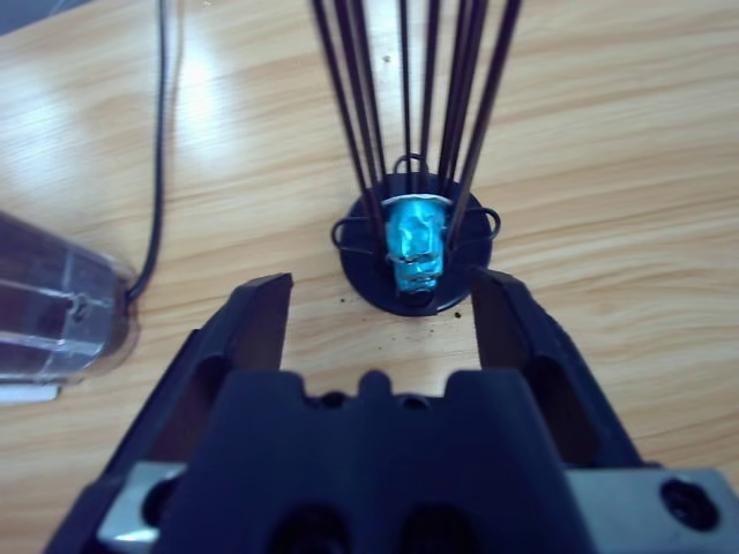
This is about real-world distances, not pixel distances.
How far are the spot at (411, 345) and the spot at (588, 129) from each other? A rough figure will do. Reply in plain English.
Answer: 217 millimeters
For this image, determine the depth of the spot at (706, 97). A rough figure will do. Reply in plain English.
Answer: Roughly 262 millimeters.
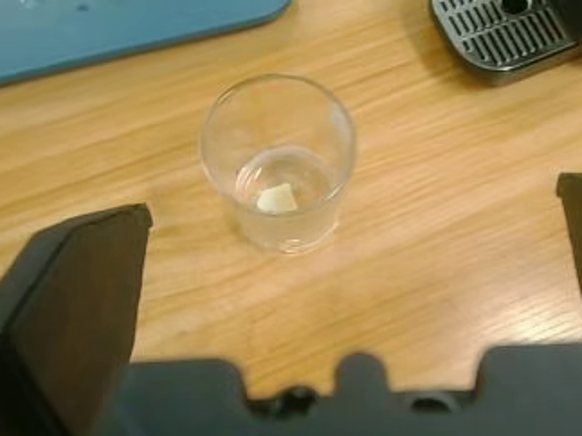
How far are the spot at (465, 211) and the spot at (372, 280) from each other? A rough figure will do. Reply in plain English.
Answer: 74 millimeters
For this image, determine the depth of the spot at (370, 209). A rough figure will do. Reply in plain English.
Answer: Roughly 325 millimeters.
